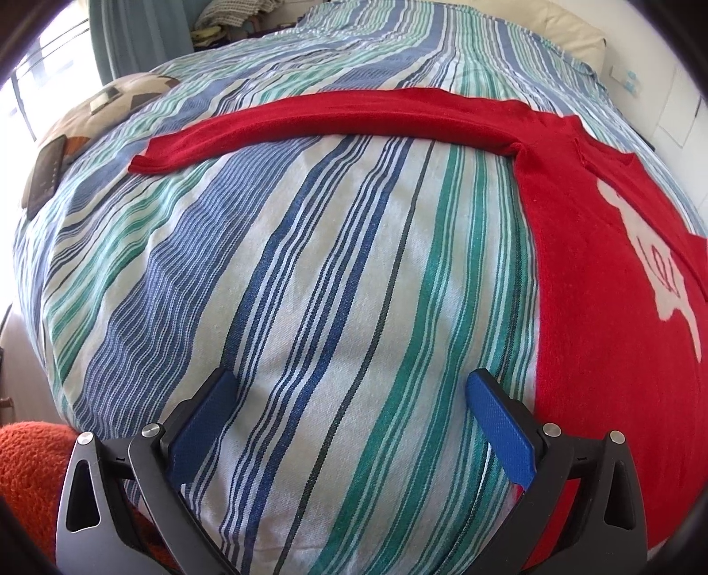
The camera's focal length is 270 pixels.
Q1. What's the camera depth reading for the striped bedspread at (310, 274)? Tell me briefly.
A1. Roughly 11.3 cm from the viewpoint.

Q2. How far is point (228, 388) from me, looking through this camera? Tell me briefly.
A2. Depth: 8.8 cm.

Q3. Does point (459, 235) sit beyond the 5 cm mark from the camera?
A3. yep

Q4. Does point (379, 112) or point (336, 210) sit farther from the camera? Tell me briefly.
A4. I think point (379, 112).

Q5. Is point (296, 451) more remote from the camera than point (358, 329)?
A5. nope

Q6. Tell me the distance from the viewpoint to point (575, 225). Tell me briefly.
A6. 12.6 cm, roughly.

